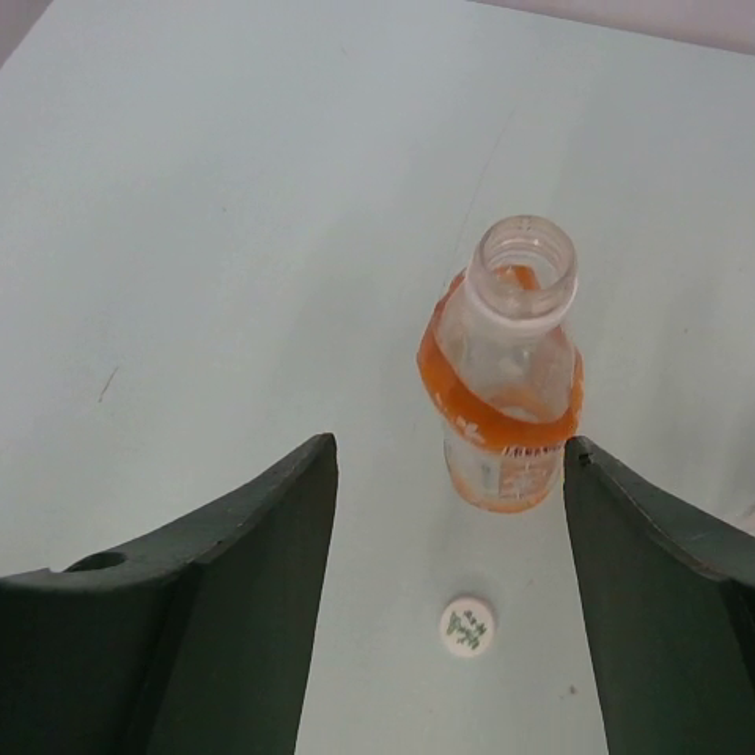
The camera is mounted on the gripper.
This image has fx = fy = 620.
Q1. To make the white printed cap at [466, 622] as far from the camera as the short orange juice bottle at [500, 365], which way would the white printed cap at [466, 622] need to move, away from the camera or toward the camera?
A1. toward the camera

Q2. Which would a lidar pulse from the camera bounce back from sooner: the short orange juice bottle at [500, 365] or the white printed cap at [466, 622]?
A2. the short orange juice bottle

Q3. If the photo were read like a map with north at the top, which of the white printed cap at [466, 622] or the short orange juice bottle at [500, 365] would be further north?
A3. the short orange juice bottle

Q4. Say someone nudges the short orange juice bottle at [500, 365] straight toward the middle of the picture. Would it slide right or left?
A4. left

